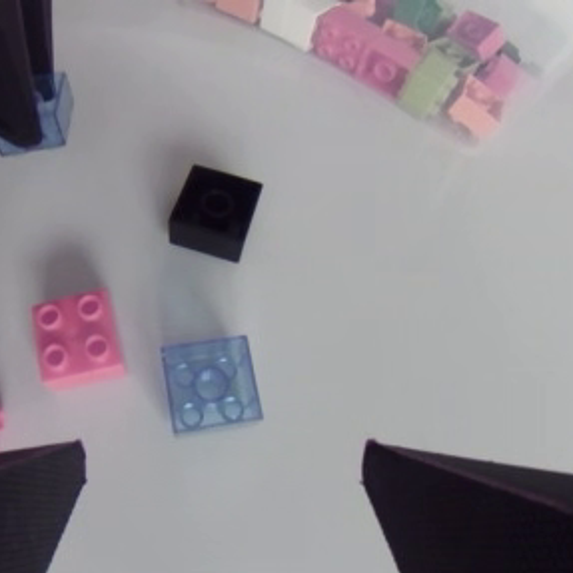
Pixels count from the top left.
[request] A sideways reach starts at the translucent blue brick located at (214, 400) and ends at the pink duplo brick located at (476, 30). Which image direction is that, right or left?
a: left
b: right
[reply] b
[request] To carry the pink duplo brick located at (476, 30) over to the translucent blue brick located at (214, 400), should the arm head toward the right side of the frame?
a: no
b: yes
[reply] a
